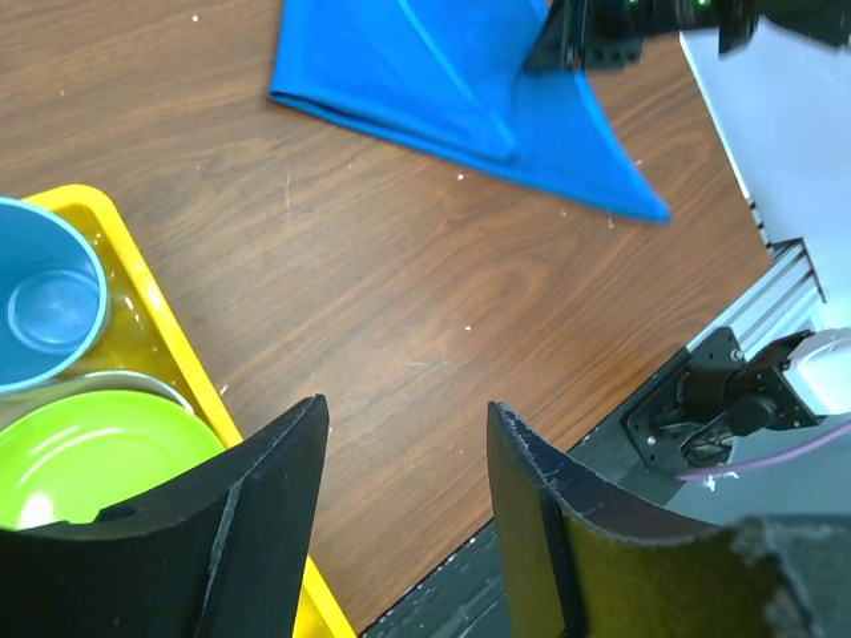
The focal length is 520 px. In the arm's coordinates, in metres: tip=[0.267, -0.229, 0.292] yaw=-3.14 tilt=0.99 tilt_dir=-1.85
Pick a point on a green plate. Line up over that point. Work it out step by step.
Green plate: pixel (89, 451)
Where the gripper would land: (277, 384)
Error right in the image ≈ -0.112 m
Error up in the image ≈ -0.037 m
Image right, in the arm's axes = (cos(yaw), sin(yaw)) = (cos(-3.14), sin(-3.14)) = (-1.000, -0.002)
Image up, in the arm's axes = (-sin(yaw), cos(yaw)) = (0.002, -1.000)
Move = error right × image right + error up × image up = -0.112 × (-1.000, -0.002) + (-0.037) × (0.002, -1.000) = (0.112, 0.037) m
Target = tip + move = (0.267, -0.229) + (0.112, 0.037) = (0.379, -0.192) m
Length of the move = √(0.112² + 0.037²) = 0.118 m
Lined up to begin with (within 0.02 m)? 0.118 ≥ 0.02, so no
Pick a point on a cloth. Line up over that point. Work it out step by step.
Cloth: pixel (418, 73)
Where the gripper would land: (277, 384)
Error right in the image ≈ 0.109 m
Error up in the image ≈ 0.276 m
Image right, in the arm's axes = (cos(yaw), sin(yaw)) = (cos(-3.14), sin(-3.14)) = (-1.000, -0.002)
Image up, in the arm's axes = (-sin(yaw), cos(yaw)) = (0.002, -1.000)
Move = error right × image right + error up × image up = 0.109 × (-1.000, -0.002) + 0.276 × (0.002, -1.000) = (-0.108, -0.276) m
Target = tip + move = (0.267, -0.229) + (-0.108, -0.276) = (0.159, -0.505) m
Length of the move = √((-0.108)² + (-0.276)²) = 0.296 m
Lined up to begin with (within 0.02 m)? 0.296 ≥ 0.02, so no
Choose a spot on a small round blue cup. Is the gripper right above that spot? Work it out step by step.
Small round blue cup: pixel (55, 291)
Where the gripper would land: (277, 384)
Error right in the image ≈ -0.147 m
Error up in the image ≈ 0.062 m
Image right, in the arm's axes = (cos(yaw), sin(yaw)) = (cos(-3.14), sin(-3.14)) = (-1.000, -0.002)
Image up, in the arm's axes = (-sin(yaw), cos(yaw)) = (0.002, -1.000)
Move = error right × image right + error up × image up = -0.147 × (-1.000, -0.002) + 0.062 × (0.002, -1.000) = (0.147, -0.062) m
Target = tip + move = (0.267, -0.229) + (0.147, -0.062) = (0.414, -0.291) m
Length of the move = √(0.147² + (-0.062)²) = 0.160 m
Lined up (within 0.02 m)? 0.160 ≥ 0.02, so no
